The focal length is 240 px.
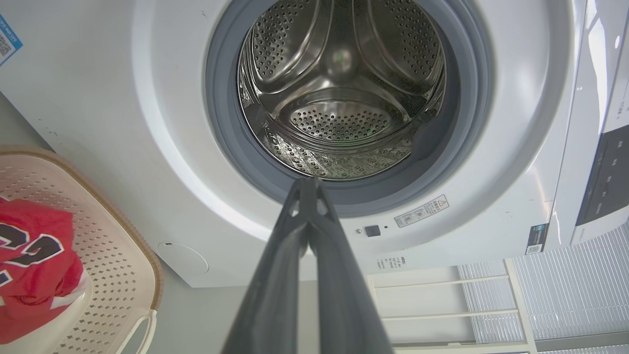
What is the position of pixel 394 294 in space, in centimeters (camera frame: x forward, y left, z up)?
(205.4, -69.3, -105.5)

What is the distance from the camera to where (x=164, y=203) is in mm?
414

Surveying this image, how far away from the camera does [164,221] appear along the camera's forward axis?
443mm

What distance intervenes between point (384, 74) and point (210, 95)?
1.540 ft

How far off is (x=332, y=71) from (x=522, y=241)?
0.535 metres

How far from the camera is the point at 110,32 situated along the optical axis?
0.266 metres

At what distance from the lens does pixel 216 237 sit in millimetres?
446

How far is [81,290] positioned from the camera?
389mm

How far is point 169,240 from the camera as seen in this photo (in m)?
0.474

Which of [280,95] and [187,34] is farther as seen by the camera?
[280,95]

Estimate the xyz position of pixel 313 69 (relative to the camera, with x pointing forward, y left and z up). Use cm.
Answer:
(64.5, -0.2, 26.9)

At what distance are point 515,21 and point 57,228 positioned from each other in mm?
568

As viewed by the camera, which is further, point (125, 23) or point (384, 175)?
point (384, 175)

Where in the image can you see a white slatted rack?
[481, 313]

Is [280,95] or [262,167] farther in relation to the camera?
[280,95]

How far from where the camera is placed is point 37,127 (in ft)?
1.190

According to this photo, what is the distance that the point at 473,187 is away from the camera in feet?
1.108

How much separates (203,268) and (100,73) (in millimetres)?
398
